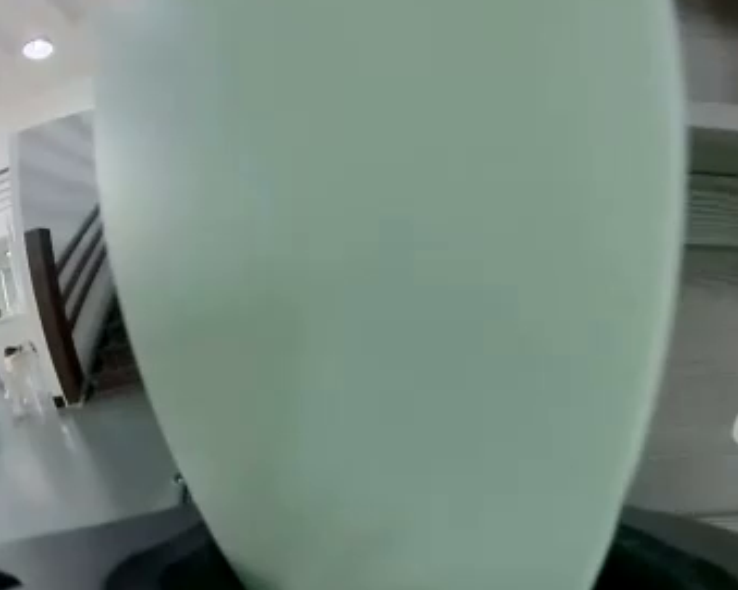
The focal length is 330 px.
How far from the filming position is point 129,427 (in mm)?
1665

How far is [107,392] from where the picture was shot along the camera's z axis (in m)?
2.072

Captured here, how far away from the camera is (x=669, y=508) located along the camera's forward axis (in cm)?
21.0

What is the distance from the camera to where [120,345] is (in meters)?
2.499

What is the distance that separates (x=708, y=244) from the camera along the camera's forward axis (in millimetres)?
172

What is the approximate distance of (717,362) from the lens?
7.15 inches

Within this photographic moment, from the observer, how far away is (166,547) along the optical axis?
0.061 meters

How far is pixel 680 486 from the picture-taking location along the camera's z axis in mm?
204
